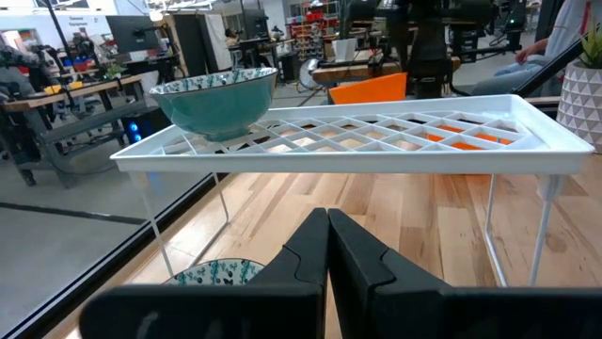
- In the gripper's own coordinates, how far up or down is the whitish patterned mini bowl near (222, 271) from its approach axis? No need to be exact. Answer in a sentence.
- The up/down offset of the whitish patterned mini bowl near (222, 271) from the tool axis, in the end effector's frame, is 0.13 m down.
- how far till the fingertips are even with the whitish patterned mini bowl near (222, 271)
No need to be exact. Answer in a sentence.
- The fingertips would draw even with the whitish patterned mini bowl near (222, 271) after a forward move of 0.14 m.
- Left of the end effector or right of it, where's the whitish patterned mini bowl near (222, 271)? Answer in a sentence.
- To grasp the whitish patterned mini bowl near (222, 271), the jaws have to slide left.
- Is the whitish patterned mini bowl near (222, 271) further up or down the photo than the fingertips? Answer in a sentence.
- The whitish patterned mini bowl near (222, 271) is further down in the photo.
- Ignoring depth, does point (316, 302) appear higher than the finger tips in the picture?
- No.
